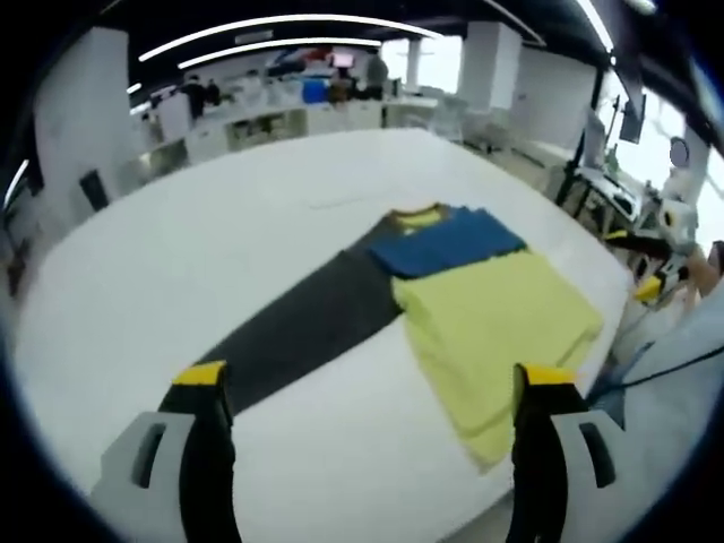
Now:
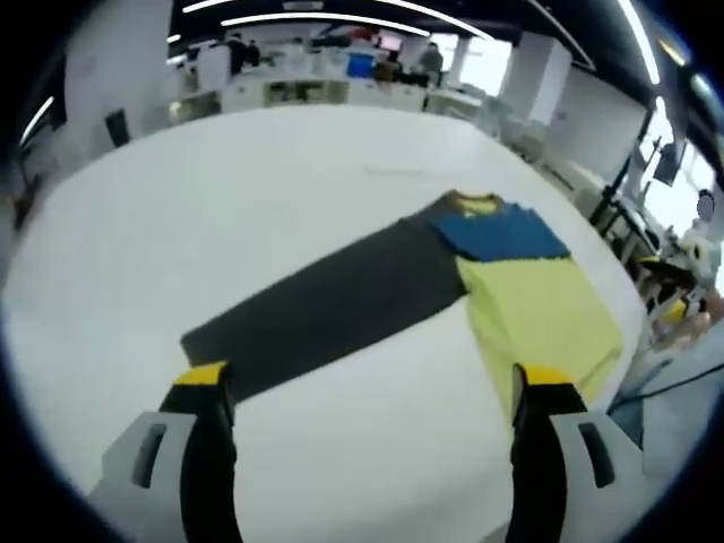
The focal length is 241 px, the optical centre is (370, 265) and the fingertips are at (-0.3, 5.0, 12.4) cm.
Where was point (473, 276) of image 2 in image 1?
[408, 294]
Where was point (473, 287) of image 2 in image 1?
[407, 305]
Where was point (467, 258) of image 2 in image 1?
[402, 278]
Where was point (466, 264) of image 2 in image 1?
[401, 283]
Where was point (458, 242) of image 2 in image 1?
[394, 263]
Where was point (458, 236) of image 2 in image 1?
[395, 257]
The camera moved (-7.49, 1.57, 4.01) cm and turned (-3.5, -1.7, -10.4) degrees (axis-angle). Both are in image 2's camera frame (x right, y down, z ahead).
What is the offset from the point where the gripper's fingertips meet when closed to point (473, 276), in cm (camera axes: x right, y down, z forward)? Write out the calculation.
Same point in image 1: (408, 294)
Lens distortion: too large to triangulate
Estimated depth ≈ 28.5 cm
Right of the camera ≈ 13.0 cm
Down from the camera ≈ 1.5 cm
From the fingertips = (right, down, depth) - fingertips = (13.0, 1.5, 28.5) - (-0.3, 5.0, 12.4) = (13.3, -3.5, 16.1) cm
Would closing now pinch that exact spot? no
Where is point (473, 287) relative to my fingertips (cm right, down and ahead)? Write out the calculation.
Same point in image 1: (407, 305)
Lens distortion: too large to triangulate
Estimated depth ≈ 27.5 cm
Right of the camera ≈ 12.5 cm
Down from the camera ≈ 2.8 cm
From the fingertips = (right, down, depth) - fingertips = (12.5, 2.8, 27.5) - (-0.3, 5.0, 12.4) = (12.8, -2.2, 15.1) cm
Would closing now pinch that exact spot? no
